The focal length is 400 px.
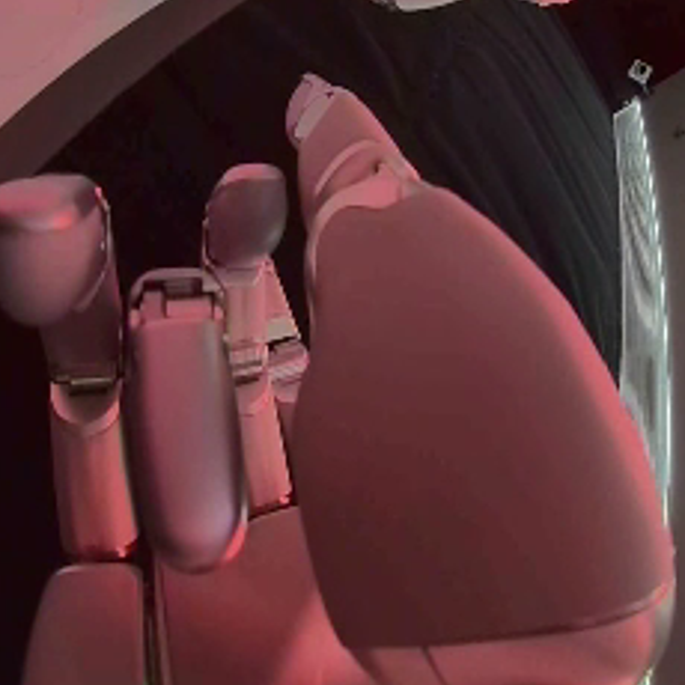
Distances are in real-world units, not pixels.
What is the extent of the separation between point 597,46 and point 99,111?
328.9cm

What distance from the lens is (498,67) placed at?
53.74 inches

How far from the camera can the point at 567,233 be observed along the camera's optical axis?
1.59 meters

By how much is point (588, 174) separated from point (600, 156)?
0.44 m

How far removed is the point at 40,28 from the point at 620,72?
3481mm

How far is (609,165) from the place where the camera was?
2284 millimetres

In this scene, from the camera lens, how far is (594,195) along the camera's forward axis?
194.2 cm

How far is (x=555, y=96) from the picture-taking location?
68.97 inches

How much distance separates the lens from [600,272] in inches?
72.07

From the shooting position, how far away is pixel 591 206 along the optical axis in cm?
186.2

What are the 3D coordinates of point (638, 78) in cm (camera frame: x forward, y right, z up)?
(226.2, 228.9, 154.1)

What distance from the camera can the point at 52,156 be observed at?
258 millimetres

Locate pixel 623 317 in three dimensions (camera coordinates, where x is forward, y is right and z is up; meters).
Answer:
(1.953, 1.602, 0.065)

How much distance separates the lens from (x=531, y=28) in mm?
1718

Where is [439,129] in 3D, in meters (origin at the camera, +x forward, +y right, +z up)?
(1.047, 0.276, 0.481)
